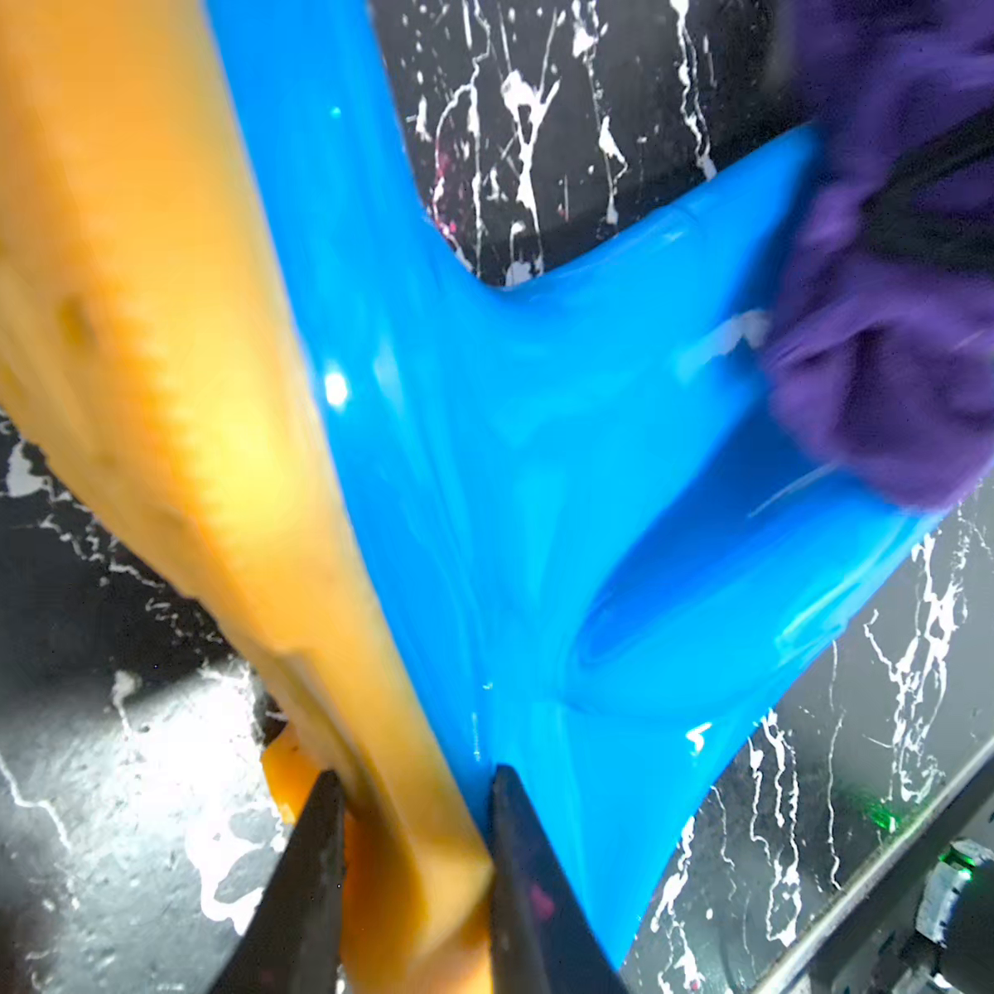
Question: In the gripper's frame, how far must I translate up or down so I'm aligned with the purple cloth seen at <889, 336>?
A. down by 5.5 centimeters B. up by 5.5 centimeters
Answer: B. up by 5.5 centimeters

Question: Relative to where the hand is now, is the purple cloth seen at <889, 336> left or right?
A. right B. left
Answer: A. right

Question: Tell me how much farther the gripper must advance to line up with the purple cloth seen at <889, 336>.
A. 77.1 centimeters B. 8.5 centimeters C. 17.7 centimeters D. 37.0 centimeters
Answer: B. 8.5 centimeters

